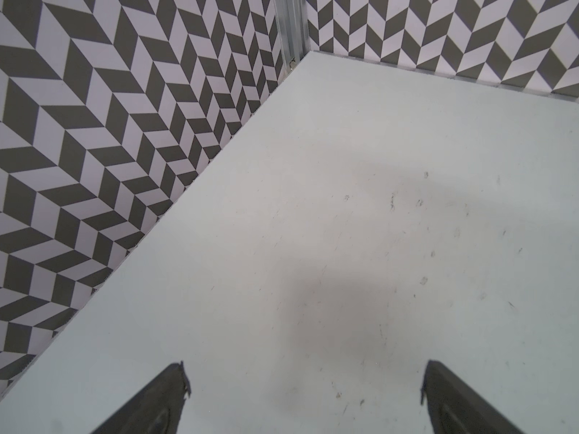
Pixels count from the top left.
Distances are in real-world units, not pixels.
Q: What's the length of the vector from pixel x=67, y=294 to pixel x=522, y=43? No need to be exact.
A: 58 centimeters
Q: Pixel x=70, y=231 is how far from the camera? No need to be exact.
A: 25 centimeters
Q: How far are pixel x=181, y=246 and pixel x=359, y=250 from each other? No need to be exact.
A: 17 centimeters
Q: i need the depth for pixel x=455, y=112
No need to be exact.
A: 31 centimeters
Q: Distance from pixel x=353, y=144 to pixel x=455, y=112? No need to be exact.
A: 13 centimeters
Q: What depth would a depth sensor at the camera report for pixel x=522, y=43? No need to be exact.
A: 28 centimeters
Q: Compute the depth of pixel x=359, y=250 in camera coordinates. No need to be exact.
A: 22 centimeters
